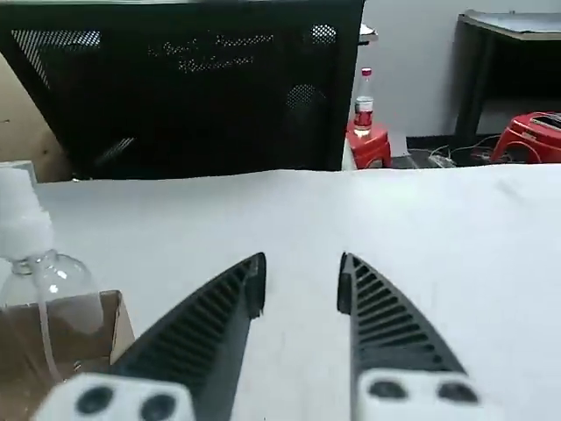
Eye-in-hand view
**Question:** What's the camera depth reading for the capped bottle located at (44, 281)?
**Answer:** The capped bottle located at (44, 281) sits about 7.4 inches away.

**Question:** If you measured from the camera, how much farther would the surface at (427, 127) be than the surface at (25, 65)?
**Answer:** Around 61.1 inches deeper.

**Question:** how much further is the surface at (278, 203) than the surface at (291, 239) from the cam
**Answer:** Around 2.2 inches deeper.

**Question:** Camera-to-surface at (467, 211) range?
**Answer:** Close to 16.2 inches.

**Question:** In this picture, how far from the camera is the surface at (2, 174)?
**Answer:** The surface at (2, 174) sits about 6.9 inches away.

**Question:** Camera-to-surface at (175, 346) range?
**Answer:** 3.6 inches from the camera.

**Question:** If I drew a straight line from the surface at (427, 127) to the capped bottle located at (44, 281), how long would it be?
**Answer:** 82.2 inches or so.

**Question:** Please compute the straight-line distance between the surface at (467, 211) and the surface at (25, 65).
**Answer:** Just about 21.9 inches.

